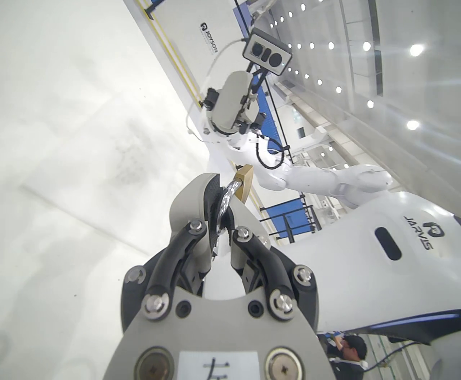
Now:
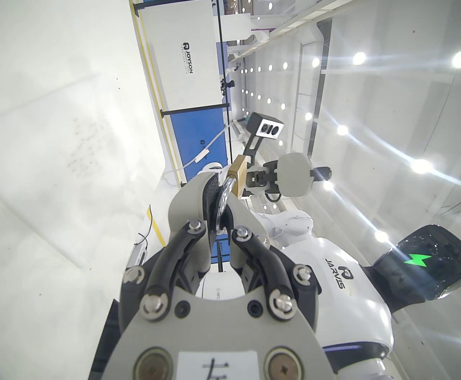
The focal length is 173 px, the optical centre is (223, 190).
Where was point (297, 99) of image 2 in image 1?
[347, 31]
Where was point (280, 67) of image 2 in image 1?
[315, 2]
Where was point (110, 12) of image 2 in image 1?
[115, 30]
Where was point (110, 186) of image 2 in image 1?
[158, 184]
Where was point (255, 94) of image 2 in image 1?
[293, 44]
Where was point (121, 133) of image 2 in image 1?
[157, 136]
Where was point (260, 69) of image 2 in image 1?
[292, 14]
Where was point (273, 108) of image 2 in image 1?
[320, 51]
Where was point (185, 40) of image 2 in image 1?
[202, 21]
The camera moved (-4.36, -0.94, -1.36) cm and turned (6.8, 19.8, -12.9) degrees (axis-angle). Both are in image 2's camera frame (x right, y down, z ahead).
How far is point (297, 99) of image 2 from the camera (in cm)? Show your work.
Same point in image 1: (347, 31)
Lens distortion: too large to triangulate
Estimated depth ≈ 661.1 cm
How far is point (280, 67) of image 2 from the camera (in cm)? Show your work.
Same point in image 1: (315, 2)
Lens distortion: too large to triangulate
Estimated depth ≈ 694.9 cm
